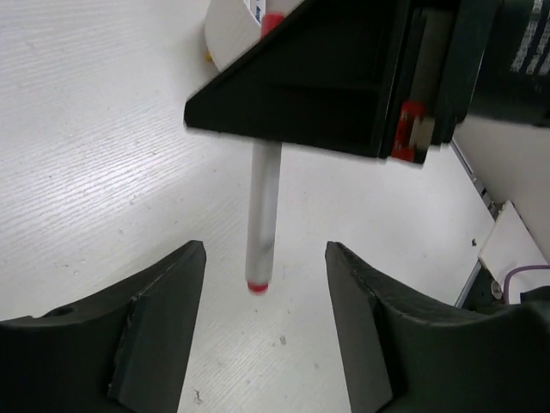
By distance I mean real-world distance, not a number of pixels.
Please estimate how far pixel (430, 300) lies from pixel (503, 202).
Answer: Best guess: 70.1 centimetres.
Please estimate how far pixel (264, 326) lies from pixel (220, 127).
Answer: Best guess: 22.5 centimetres.
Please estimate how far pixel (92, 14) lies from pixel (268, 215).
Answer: Best guess: 29.1 centimetres.
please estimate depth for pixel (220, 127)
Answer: The depth is 13.2 centimetres.
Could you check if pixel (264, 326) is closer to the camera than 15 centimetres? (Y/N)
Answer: N
